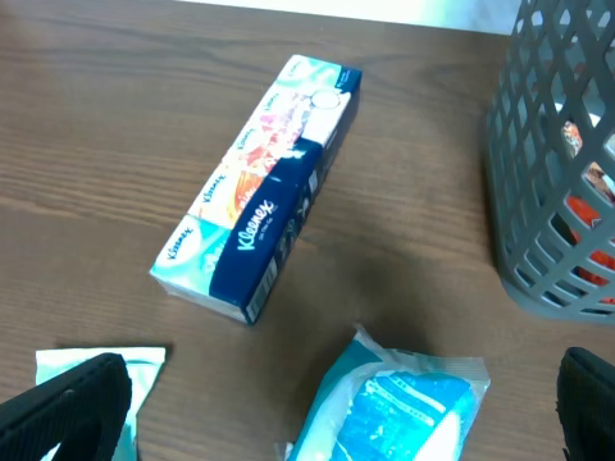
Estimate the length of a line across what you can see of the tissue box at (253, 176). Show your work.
True size ≈ 8.2 cm
Endpoints: (221, 161), (311, 204)
Size in pixels = √((311 - 221)² + (204 - 161)²) = 100 px
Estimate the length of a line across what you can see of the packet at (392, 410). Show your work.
True size ≈ 9.0 cm
Endpoints: (317, 392), (468, 430)
Size in pixels = √((468 - 317)² + (430 - 392)²) = 156 px
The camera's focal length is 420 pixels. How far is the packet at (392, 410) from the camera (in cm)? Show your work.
Depth = focal length × true size / size in pixels = 420 × 9.0 / 156 = 24.2 cm
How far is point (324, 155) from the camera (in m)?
0.368
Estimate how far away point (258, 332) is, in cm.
32.4
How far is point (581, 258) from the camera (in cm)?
23.6
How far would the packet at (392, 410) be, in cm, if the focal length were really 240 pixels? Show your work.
Depth = focal length × true size / size in pixels = 240 × 9.0 / 156 = 13.8 cm
